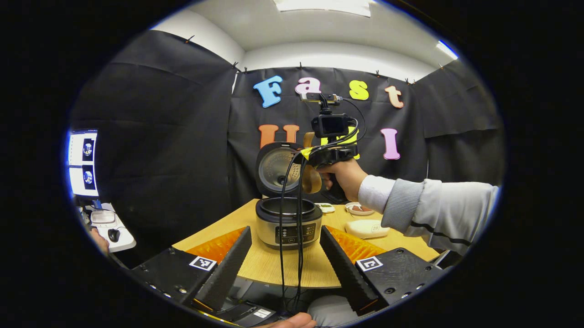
How far is point 207,152 from me, looking through this camera? A rough figure will do. Say it as you would aloud.
Thirty-seven inches
Compute the depth of point 174,166 in camera coordinates. A rough figure will do. Say it as you would aloud.
Twenty-seven inches
What is the depth value of point 348,96? A rough figure will do. Say it as you would aloud.
Forty-one inches
